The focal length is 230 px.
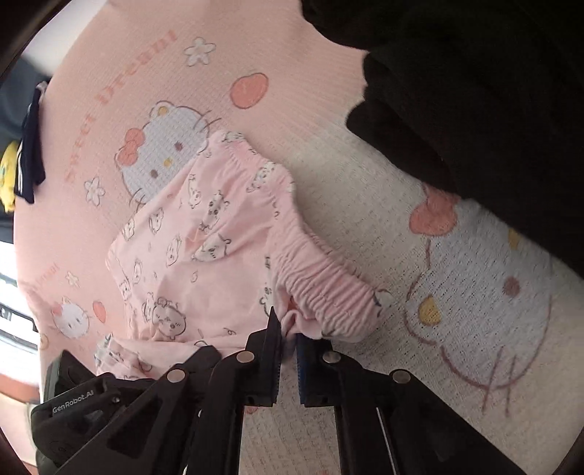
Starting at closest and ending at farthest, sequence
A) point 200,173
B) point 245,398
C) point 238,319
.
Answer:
point 245,398, point 238,319, point 200,173

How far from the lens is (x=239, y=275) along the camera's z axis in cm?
15.3

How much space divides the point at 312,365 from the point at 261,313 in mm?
67

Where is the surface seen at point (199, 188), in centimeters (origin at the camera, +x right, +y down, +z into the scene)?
(-9.0, -5.5, 20.0)

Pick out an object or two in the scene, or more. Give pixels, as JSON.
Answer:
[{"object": "gathered elastic waistband", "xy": [327, 289]}, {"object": "dark striped cloth", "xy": [33, 147]}, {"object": "black garment", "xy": [475, 102]}]

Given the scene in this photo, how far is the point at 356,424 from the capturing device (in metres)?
0.044

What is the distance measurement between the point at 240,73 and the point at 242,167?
0.550 ft

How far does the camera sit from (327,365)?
0.244 feet

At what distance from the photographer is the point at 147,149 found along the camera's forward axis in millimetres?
259

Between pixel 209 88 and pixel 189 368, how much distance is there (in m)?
0.315

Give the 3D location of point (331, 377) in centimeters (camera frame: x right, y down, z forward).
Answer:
(1.4, 4.7, 7.1)

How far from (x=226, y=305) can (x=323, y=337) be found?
8.8 centimetres

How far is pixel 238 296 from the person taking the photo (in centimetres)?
15.0

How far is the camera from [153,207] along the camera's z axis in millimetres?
238

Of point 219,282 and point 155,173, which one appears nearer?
point 219,282

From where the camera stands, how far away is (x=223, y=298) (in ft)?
0.512

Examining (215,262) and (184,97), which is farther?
(184,97)

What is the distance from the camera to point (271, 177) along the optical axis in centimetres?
15.3
